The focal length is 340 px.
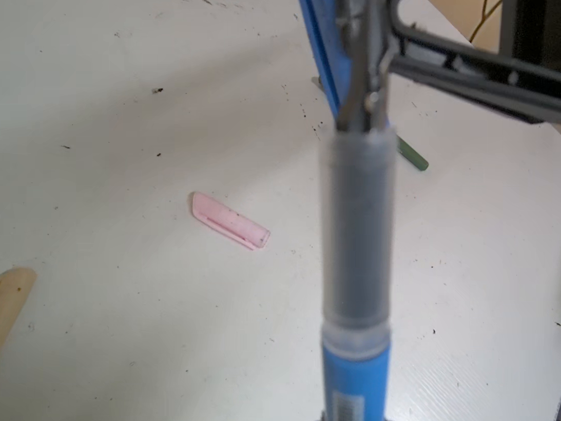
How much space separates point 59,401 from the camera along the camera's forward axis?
0.659ft

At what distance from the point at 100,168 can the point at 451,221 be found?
11.58 inches

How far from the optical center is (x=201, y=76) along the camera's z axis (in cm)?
33.2

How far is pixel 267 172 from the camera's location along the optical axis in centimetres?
29.9

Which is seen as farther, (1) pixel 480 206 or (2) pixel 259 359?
(1) pixel 480 206

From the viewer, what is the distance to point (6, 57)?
0.300m

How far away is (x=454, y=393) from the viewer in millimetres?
235

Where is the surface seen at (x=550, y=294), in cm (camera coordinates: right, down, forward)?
(27.8, 8.0, 29.9)

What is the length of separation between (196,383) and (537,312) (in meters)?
0.308

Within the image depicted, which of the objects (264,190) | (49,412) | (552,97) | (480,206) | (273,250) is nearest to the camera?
(552,97)

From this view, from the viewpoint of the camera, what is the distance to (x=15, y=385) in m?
0.202

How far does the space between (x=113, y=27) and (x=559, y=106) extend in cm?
34.7

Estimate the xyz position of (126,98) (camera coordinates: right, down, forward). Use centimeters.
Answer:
(-11.2, -7.8, 30.4)

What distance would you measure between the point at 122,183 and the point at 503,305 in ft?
1.080

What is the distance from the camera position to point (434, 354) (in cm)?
24.8

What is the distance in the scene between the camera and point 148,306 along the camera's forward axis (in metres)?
0.231

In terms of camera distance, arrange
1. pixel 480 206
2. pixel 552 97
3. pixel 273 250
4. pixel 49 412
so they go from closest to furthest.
pixel 552 97, pixel 49 412, pixel 273 250, pixel 480 206

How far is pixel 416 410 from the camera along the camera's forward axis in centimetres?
22.5

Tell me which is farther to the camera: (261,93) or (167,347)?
(261,93)

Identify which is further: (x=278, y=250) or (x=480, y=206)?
(x=480, y=206)

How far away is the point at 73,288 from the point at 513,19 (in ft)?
0.821

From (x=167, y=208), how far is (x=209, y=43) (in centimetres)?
16.7

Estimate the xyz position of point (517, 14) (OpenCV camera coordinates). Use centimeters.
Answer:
(6.9, -5.4, 9.4)
